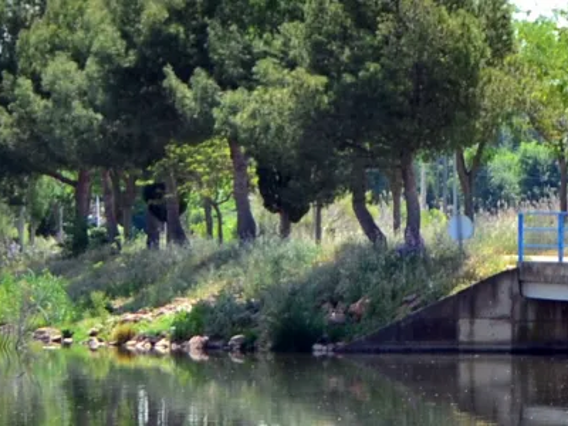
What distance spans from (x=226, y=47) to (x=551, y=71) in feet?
21.1

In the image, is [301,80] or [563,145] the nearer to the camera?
[301,80]

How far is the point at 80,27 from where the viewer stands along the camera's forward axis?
53.5 metres

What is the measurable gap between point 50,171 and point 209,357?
20.5 m

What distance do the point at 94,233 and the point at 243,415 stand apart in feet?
97.0

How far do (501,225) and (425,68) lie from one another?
10.4 feet

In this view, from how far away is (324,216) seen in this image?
73.4 meters

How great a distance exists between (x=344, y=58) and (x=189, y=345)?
17.2 feet

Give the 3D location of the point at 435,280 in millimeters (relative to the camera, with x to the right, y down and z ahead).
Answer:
(2274, 1015, 37782)

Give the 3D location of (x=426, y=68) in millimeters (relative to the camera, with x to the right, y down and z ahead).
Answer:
(2295, -2319, 40413)

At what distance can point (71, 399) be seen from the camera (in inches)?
1173

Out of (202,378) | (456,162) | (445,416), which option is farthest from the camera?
(456,162)

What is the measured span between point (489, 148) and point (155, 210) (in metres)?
10.6

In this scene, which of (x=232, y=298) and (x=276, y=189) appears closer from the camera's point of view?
(x=232, y=298)

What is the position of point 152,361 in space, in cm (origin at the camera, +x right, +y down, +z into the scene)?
(-192, 218, 3727)

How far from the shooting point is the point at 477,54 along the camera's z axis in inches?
1596

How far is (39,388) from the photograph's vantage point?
1242 inches

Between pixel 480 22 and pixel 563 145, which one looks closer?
pixel 480 22

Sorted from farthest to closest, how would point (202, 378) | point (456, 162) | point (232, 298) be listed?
point (456, 162), point (232, 298), point (202, 378)

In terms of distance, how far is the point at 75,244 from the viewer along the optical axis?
5609cm

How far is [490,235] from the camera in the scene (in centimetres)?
4055

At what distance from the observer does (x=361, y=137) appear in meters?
41.0

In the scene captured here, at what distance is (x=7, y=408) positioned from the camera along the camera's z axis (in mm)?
28627
